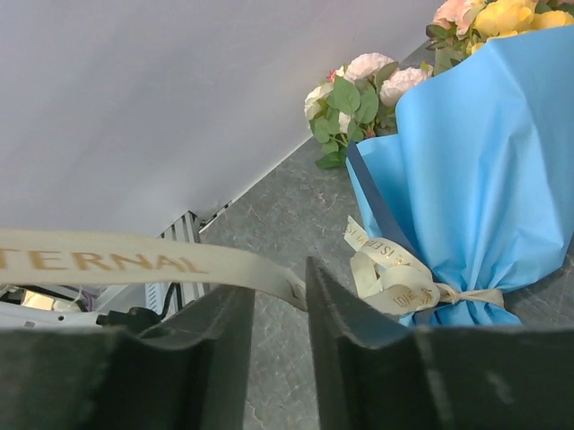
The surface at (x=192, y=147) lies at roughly 62.0 cm from the camera.
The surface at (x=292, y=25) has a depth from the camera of 54.2 cm.
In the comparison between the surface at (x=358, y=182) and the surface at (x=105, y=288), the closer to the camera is the surface at (x=358, y=182).
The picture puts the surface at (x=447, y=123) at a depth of 31.7 cm.
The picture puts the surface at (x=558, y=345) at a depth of 3.3 cm.
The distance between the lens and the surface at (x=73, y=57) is 48.0 cm.
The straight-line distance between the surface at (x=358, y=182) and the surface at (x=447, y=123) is 9.7 cm.
